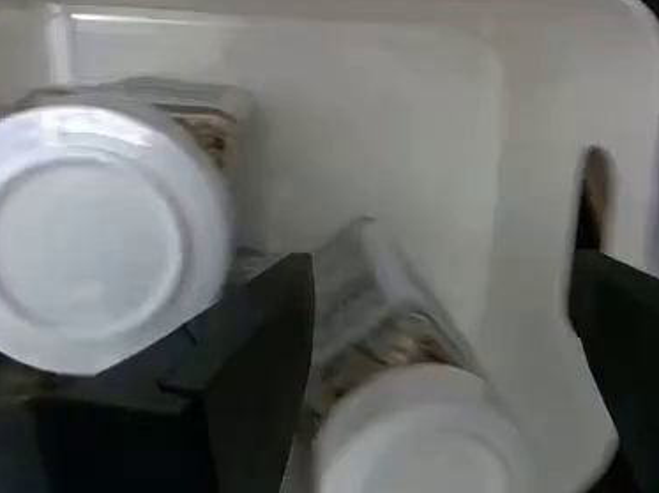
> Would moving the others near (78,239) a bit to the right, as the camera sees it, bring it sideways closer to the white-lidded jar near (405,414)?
yes
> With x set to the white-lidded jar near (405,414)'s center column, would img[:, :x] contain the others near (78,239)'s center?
yes
